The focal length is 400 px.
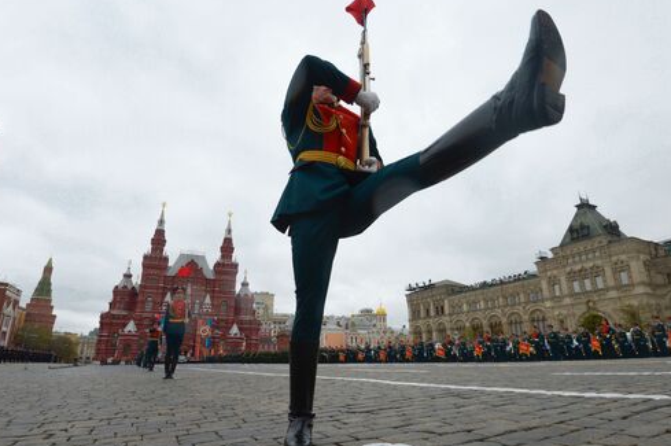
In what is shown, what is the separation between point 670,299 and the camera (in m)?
48.9

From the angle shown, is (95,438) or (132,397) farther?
(132,397)

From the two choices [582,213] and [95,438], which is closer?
[95,438]

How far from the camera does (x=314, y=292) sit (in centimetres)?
241

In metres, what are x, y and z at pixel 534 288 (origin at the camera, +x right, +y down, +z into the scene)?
(30.83, 10.27, 62.59)

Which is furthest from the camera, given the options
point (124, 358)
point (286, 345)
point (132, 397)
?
point (286, 345)

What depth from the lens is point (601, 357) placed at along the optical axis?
65.7 ft

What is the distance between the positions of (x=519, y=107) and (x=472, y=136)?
0.23 metres

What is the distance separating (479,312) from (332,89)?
242ft

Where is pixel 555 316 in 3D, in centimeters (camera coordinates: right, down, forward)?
(3087, 1318, 5676)

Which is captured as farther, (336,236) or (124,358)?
(124,358)

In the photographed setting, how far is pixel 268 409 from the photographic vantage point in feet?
12.5

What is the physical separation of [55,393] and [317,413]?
4.88 metres

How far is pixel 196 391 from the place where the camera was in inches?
234

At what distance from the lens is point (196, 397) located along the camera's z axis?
17.0 ft

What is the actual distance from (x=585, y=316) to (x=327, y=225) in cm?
5724

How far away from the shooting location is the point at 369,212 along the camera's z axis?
2393 mm

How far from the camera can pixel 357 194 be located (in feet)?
7.84

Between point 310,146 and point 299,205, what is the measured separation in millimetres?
458

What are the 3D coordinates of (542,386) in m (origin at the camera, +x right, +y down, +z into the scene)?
(2.52, 1.99, 4.88)

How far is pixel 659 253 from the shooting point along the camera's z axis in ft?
173

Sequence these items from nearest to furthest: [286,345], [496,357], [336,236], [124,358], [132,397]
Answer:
[336,236] < [132,397] < [496,357] < [124,358] < [286,345]

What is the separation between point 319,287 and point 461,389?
134 inches
